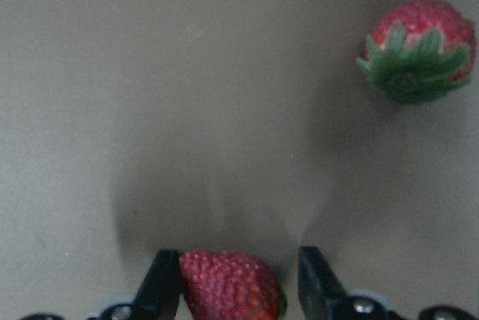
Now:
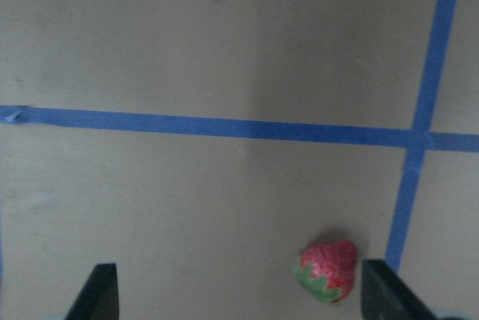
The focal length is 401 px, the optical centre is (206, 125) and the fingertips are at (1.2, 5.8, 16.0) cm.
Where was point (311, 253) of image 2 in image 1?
[391, 17]
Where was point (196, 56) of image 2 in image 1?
out of view
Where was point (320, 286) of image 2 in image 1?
[433, 48]
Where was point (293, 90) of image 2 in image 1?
out of view
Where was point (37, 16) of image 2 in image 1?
out of view
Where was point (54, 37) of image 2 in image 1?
out of view
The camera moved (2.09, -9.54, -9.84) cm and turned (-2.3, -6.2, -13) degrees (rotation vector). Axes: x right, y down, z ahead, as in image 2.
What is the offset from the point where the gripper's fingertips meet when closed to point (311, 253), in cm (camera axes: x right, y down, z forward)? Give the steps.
Same point in image 1: (391, 17)
Lens distortion: small
Without the rotation = (391, 17) rotated by (2.3, 6.2, 13) degrees = (472, 45)
Parallax in y = 45 - 253 = -208 px
Pixels from centre = 45 - 125 = -80 px
Depth = (focal length * move down - pixels from centre * move ahead) / parallax = (401 * (-9.54) - (-80) * (-9.84)) / (-208) = (-3825.54 - 787.2) / (-208) = -4612.74 / (-208) = 22.2 cm
Right of the camera = (x - centre x) * depth / focal length = (311 - 206) * 22.2 / 401 = 5.8 cm
Down from the camera = (y - centre y) * depth / focal length = (253 - 125) * 22.2 / 401 = 7.1 cm
From the fingertips = (right, down, depth) - fingertips = (5.8, 7.1, 22.2) - (1.2, 5.8, 16.0) = (4.6, 1.3, 6.2) cm
Between the fingers? no
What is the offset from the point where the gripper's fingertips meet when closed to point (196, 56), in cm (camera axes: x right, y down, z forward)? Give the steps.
Same point in image 1: out of view, so can't triangulate
Depth by eye: about 20.8 cm
Right of the camera = (x - centre x) * depth / focal length = (196 - 206) * 20.8 / 401 = -0.5 cm
Down from the camera = (y - centre y) * depth / focal length = (56 - 125) * 20.8 / 401 = -3.6 cm
From the fingertips = (right, down, depth) - fingertips = (-0.5, -3.6, 20.8) - (1.2, 5.8, 16.0) = (-1.7, -9.4, 4.8) cm
Between the fingers? no
